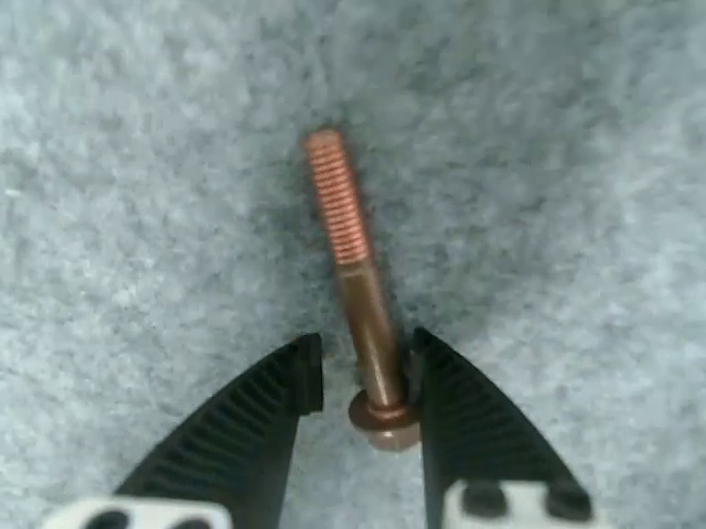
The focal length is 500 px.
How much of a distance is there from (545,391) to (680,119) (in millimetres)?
71

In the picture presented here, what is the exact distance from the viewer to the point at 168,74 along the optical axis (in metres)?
0.098

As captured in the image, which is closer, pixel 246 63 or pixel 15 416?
pixel 246 63

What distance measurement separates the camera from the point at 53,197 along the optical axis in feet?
0.352

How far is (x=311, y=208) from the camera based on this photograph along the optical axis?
0.358 feet

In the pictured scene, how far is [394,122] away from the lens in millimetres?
102

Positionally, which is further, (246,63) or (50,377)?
(50,377)

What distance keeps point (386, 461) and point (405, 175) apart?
0.081m

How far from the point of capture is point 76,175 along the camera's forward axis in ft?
0.346

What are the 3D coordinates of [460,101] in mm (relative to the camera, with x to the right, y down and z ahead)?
(22, -33, 100)

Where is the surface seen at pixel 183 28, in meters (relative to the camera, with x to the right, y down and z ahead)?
(-0.032, -0.045, 0.094)

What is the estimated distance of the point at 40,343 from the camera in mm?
122

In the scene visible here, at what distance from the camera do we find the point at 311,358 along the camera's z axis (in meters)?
0.111

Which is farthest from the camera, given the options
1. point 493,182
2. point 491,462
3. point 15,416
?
point 15,416

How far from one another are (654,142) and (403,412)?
7.8 cm

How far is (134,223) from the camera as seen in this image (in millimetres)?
110

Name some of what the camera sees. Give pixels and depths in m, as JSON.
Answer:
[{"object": "bolt", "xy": [356, 276], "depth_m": 0.104}]
